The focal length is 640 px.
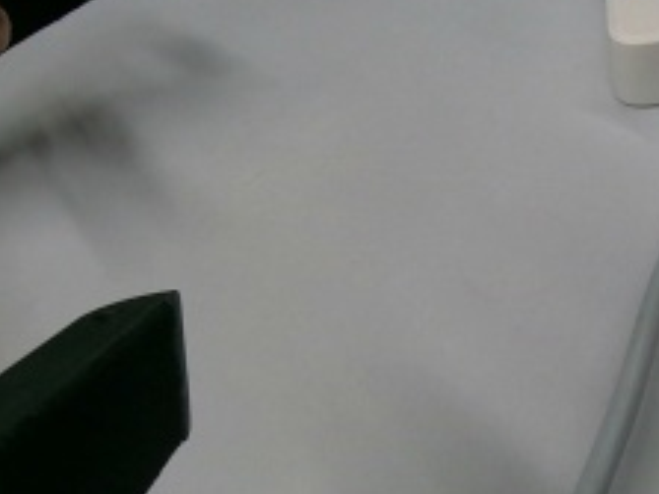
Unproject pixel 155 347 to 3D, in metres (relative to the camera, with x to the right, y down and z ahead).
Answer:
(-0.022, 0.013, 0.087)

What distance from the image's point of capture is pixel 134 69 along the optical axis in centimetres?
43.2

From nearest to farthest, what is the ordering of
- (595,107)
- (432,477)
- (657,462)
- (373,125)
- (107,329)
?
(107,329) → (657,462) → (432,477) → (595,107) → (373,125)

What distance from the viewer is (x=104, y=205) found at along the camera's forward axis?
1.106 ft

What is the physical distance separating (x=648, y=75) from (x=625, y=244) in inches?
2.66

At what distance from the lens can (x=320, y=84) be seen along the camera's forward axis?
0.33m

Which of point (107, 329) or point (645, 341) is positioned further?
point (645, 341)

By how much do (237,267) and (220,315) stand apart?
0.074ft

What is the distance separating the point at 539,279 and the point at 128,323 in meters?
0.15

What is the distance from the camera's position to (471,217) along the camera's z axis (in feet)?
0.75

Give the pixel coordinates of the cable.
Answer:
(645,353)

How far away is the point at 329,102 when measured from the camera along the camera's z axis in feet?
1.04

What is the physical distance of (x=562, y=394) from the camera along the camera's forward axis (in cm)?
17.0

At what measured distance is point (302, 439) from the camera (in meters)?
0.20

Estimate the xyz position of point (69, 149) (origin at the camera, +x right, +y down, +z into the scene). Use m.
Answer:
(-0.146, -0.055, 0.395)

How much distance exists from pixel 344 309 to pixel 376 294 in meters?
0.01

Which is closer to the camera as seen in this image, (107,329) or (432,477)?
(107,329)

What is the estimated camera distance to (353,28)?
35.5cm
